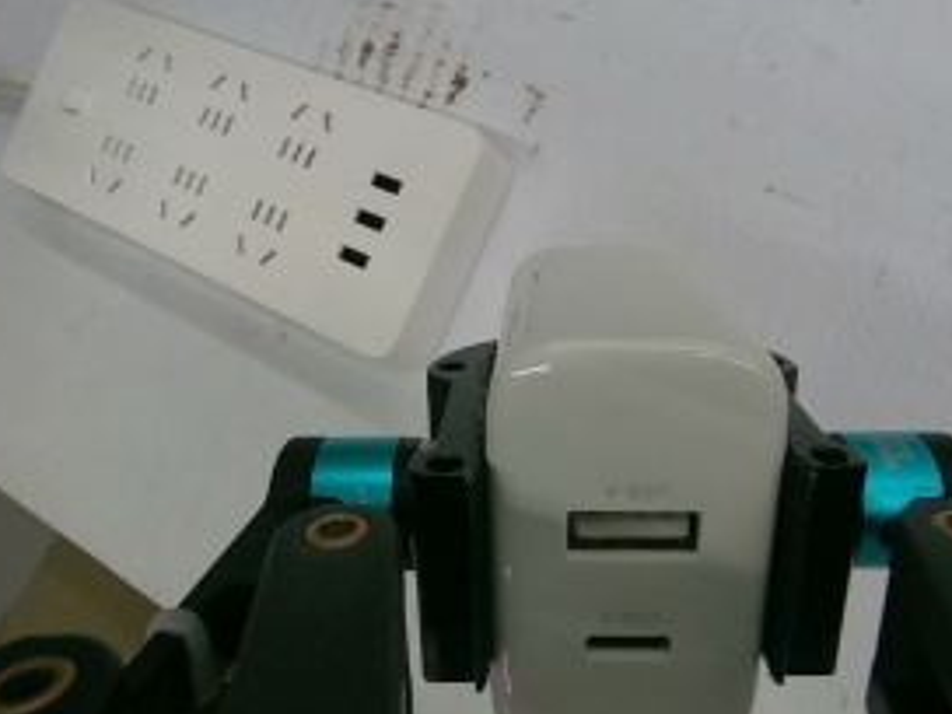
Looking from the camera, where would a wedge on the white USB charger @ (638, 561) stop it from drifting sideways into the strip @ (257, 166), right or left?
[a] left [b] right
a
If this camera image were flipped horizontally once, which side of the strip @ (257, 166) would the white USB charger @ (638, 561) be on: left or right?
[a] right [b] left
b
If a photographer sorted just the white USB charger @ (638, 561) and the strip @ (257, 166) into near and far layers, would the white USB charger @ (638, 561) go in the background or the foreground?
[a] the background [b] the foreground
b
